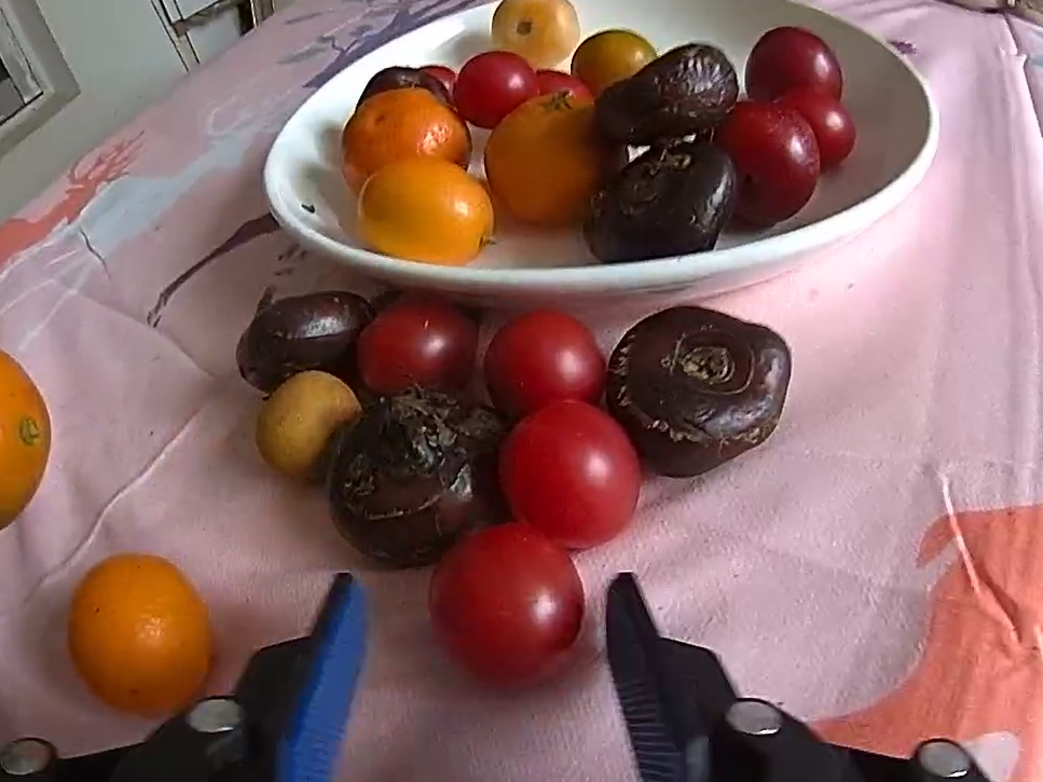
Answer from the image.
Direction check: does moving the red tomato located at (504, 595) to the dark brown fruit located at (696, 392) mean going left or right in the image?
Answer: Right
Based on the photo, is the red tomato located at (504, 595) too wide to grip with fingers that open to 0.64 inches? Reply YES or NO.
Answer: YES
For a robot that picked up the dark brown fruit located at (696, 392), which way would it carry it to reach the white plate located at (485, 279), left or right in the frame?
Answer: Left
